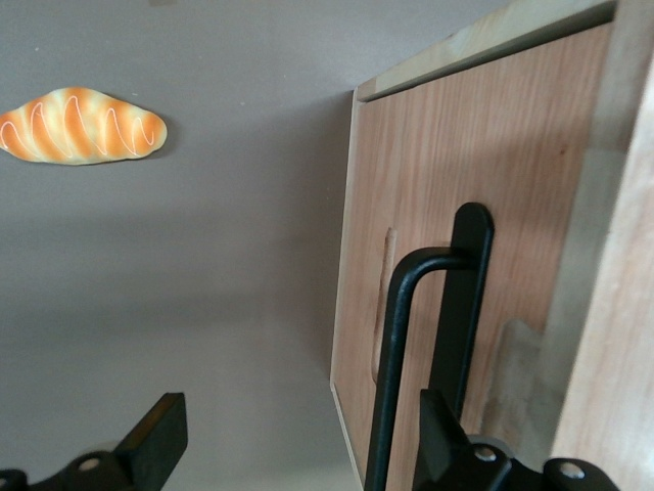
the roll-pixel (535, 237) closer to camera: Pixel (535, 237).
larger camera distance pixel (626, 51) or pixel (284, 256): Pixel (284, 256).
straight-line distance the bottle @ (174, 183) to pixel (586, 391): Not in frame.
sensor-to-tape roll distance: Not in the image.
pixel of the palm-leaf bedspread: Not in the image.
